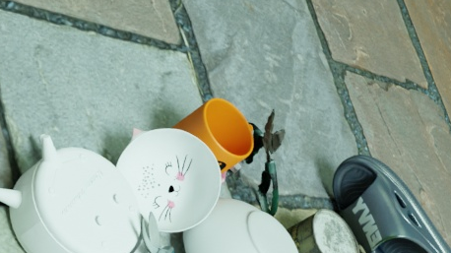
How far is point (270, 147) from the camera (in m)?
1.083
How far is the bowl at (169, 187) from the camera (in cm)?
99.8
